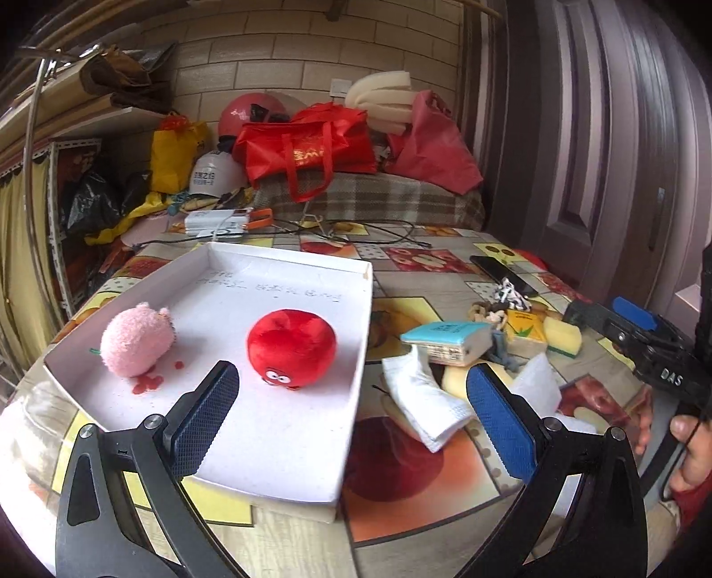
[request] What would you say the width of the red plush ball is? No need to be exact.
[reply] 6cm
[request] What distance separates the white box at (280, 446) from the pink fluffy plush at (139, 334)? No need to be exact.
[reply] 14cm
